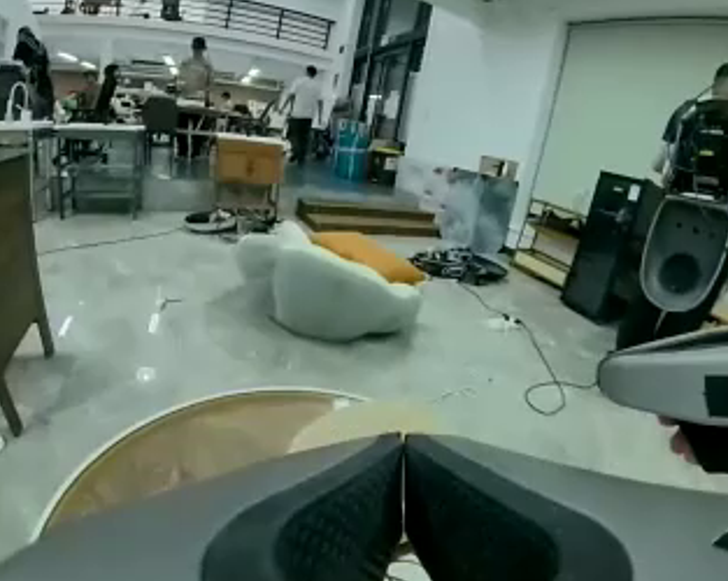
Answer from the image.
Q: In this image, which is closer: the surface at 445,201 or the surface at 691,410?
A: The surface at 691,410.
Q: What's the as-the-crow-flies distance from the surface at 261,221 to the surface at 447,282? Answer in m.
A: 1.66 metres.
Q: distance camera the surface at 261,221
Answer in m.
A: 2.99 metres.
Q: For the surface at 280,159 and the surface at 703,359, which is farther from the camera?
A: The surface at 280,159.
Q: Find which of the surface at 161,280 and the surface at 447,282 lies farther from the camera.
A: The surface at 447,282.
